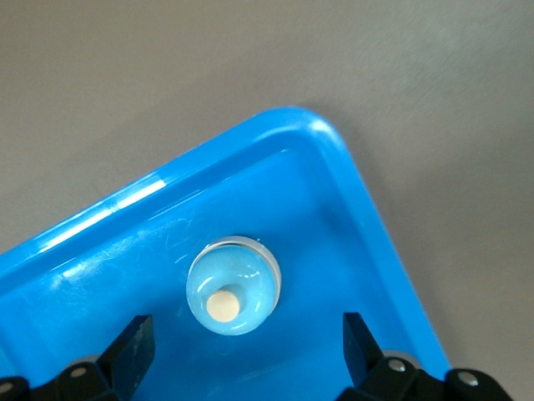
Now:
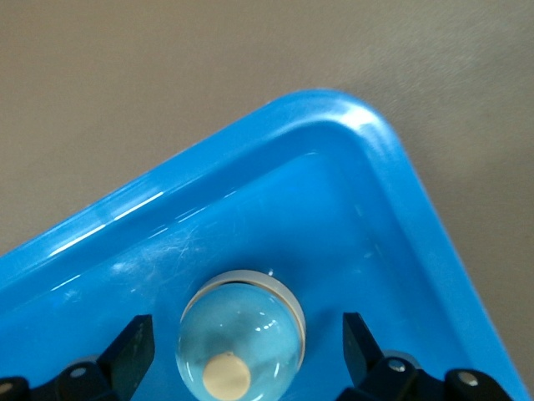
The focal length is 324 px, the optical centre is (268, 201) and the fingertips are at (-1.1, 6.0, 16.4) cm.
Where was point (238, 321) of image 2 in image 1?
[232, 271]
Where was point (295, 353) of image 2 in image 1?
[272, 295]
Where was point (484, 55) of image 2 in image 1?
[414, 80]
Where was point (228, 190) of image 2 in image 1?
[222, 177]
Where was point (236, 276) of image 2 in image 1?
[230, 240]
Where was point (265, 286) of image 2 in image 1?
[252, 247]
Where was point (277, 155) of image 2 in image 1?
[260, 152]
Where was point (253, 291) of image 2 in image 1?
[242, 250]
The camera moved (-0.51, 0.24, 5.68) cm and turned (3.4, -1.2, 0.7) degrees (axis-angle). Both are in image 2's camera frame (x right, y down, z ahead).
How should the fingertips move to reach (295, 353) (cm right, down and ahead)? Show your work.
Match in image 1: (272, 295)
Lens distortion: small
Without the rotation = (272, 295) rotated by (-3.4, 1.2, -0.7) degrees = (280, 316)
Disparity in y = 316 - 353 = -37 px
Pixels from centre = 316 - 201 = 115 px
Depth = (focal length * move down - pixels from centre * move ahead) / disparity = (324 * 0.24 - 115 * 5.68) / (-37) = (77.76 - 653.2) / (-37) = -575.44 / (-37) = 15.6 cm
Right of the camera = (x - centre x) * depth / focal length = (295 - 268) * 15.6 / 324 = 1.3 cm
Down from the camera = (y - centre y) * depth / focal length = (353 - 201) * 15.6 / 324 = 7.3 cm
From the fingertips = (right, down, depth) - fingertips = (1.3, 7.3, 15.6) - (-1.1, 6.0, 16.4) = (2.4, 1.3, -0.8) cm
Between the fingers? maybe
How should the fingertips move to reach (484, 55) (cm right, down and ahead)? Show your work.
Match in image 1: (414, 80)
Lens distortion: small
Without the rotation = (414, 80) rotated by (-3.4, 1.2, -0.7) degrees = (418, 99)
Disparity in x = 418 - 484 = -66 px
Pixels from centre = 418 - 268 = 150 px
Depth = (focal length * move right - pixels from centre * move ahead) / disparity = (324 * (-0.51) - 150 * 5.68) / (-66) = (-165.24 - 852) / (-66) = -1017.24 / (-66) = 15.4 cm
Right of the camera = (x - centre x) * depth / focal length = (484 - 268) * 15.4 / 324 = 10.3 cm
Down from the camera = (y - centre y) * depth / focal length = (55 - 201) * 15.4 / 324 = -6.9 cm
From the fingertips = (right, down, depth) - fingertips = (10.3, -6.9, 15.4) - (-1.1, 6.0, 16.4) = (11.4, -12.9, -1.0) cm
Between the fingers? no
